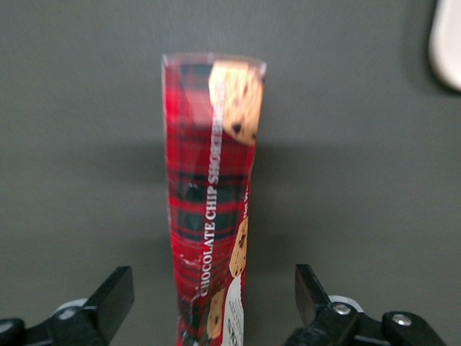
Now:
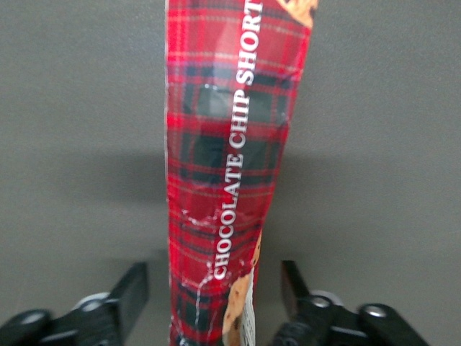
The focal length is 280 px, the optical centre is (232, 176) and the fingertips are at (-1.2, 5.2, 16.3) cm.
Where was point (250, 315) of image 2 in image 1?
[238, 310]
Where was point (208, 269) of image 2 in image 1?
[196, 291]
